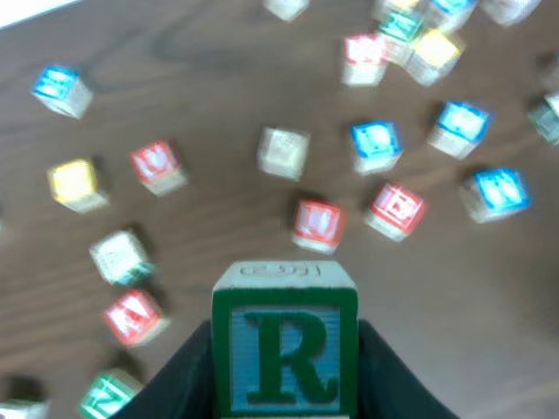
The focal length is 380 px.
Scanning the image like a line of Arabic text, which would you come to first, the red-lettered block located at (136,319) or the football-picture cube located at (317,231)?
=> the football-picture cube
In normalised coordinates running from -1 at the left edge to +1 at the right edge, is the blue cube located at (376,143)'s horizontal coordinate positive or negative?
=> positive
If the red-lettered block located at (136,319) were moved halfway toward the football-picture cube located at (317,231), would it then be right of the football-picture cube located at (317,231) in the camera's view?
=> no
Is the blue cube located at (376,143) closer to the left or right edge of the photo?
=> right
